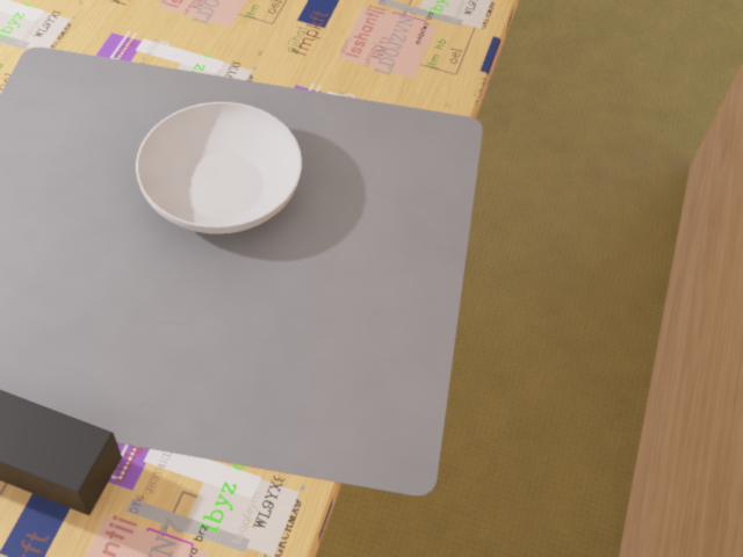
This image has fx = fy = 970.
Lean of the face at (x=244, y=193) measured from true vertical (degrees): 90°
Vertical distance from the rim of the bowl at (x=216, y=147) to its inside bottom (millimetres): 25 millimeters
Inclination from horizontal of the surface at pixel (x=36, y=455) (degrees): 0°
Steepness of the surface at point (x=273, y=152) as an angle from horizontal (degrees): 33°
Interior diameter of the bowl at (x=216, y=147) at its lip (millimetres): 111 millimeters
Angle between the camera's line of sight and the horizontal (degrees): 56°
